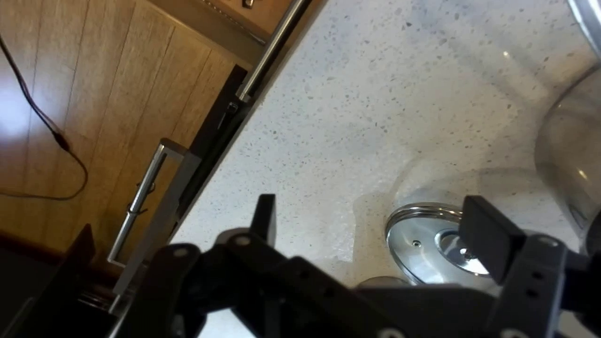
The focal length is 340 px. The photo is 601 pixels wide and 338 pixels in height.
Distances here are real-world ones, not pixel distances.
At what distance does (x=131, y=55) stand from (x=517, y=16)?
1.42m

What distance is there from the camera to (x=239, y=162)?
35.0 cm

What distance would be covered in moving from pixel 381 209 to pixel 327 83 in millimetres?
164

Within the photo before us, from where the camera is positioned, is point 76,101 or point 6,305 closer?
point 76,101

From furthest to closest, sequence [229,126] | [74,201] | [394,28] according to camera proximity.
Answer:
1. [74,201]
2. [229,126]
3. [394,28]

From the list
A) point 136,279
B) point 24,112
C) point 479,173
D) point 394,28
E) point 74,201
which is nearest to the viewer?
point 394,28

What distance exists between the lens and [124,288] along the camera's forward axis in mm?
630

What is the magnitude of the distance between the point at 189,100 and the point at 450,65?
1.37 meters

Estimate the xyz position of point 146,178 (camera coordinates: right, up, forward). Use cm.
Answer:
(-22.2, -1.2, 48.7)

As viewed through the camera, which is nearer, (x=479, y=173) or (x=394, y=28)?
(x=394, y=28)

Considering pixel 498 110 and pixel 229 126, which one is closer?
pixel 498 110

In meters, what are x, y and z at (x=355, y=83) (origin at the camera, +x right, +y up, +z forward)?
(0.042, 0.071, 0.281)

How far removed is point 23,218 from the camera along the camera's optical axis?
2080 millimetres

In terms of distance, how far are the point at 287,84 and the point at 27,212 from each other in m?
2.42

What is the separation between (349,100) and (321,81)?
0.03 meters

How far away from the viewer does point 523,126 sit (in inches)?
11.57

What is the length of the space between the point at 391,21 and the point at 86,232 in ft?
7.05

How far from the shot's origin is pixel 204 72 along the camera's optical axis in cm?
138.8

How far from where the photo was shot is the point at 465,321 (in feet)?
0.27

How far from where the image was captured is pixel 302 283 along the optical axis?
8.7 cm

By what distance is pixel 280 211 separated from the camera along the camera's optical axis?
0.40 m

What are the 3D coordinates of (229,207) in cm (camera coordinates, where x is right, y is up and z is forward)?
(-8.6, -4.3, 39.9)

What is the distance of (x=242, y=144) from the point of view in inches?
13.15
